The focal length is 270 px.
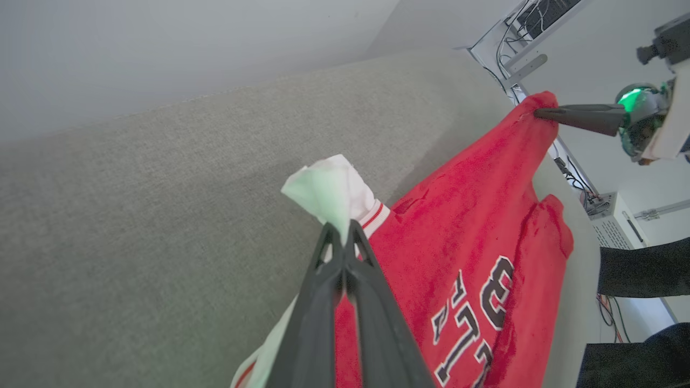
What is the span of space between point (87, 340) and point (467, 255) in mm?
286

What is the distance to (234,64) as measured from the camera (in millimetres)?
378

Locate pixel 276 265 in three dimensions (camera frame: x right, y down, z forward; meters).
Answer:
(-0.052, 0.063, 0.205)

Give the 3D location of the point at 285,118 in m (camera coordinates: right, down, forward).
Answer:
(-0.058, -0.067, 0.262)

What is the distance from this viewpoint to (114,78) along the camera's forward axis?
0.290 meters

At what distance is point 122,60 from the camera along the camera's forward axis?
0.278m

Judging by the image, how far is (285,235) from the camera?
219 millimetres

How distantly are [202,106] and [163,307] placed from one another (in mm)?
161

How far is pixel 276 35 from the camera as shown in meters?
0.376

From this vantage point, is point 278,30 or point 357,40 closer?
point 278,30

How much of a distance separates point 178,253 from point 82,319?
0.060 m

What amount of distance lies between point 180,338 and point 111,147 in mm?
145

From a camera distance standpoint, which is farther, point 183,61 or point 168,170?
point 183,61

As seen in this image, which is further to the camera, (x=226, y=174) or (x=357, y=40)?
(x=357, y=40)

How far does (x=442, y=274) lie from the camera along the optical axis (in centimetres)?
22.7

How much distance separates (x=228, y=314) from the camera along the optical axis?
17.6 centimetres

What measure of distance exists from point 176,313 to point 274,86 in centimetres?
21.2

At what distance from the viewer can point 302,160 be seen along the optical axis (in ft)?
0.834

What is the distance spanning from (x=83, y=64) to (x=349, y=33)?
0.374 metres

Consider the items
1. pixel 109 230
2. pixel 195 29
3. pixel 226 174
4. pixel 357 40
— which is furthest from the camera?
pixel 357 40

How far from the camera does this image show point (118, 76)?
0.290 m

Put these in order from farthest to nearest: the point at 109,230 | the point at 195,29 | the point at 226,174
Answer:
the point at 195,29, the point at 226,174, the point at 109,230

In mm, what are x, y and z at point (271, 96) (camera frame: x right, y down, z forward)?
(-72, -88, 262)
